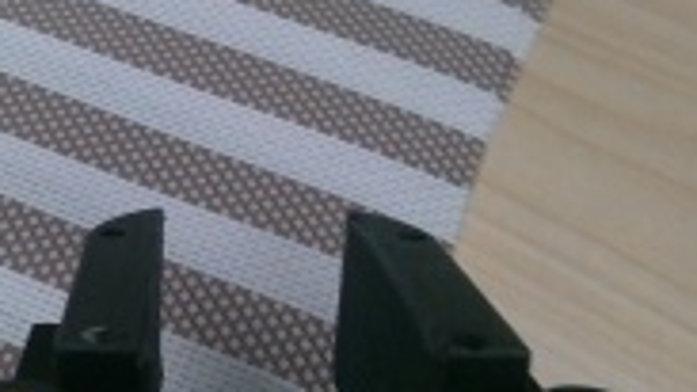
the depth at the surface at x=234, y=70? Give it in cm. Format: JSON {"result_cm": 15.6}
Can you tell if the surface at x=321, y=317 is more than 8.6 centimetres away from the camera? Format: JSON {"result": true}
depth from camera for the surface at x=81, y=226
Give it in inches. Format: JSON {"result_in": 5.2}
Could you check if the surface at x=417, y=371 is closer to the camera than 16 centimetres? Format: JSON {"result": true}
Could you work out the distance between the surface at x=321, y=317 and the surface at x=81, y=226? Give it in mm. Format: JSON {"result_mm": 42}
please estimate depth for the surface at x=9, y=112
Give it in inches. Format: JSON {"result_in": 5.5}
